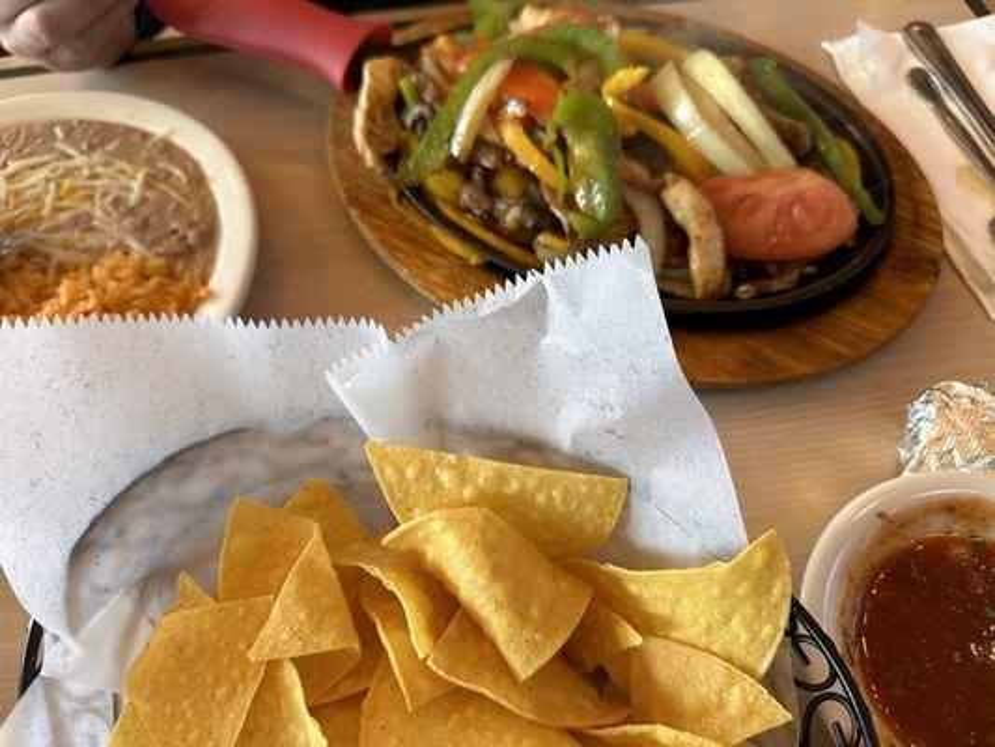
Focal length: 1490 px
The camera is separated from the wooden serving board at (691, 344) by 64.9cm.
Going straight from the tomato slice at (781, 213) to the tortilla chip at (504, 493) covers 23.2cm.
The cast iron skillet at (811, 286) sits 65.9cm from the camera.
Between the white paper liner at (564, 396) and the grilled green bell pepper strip at (463, 90), the one closer to the camera is the white paper liner.
The vector from the white paper liner at (564, 396) to the grilled green bell pepper strip at (463, 90) has a length of 22.7cm.
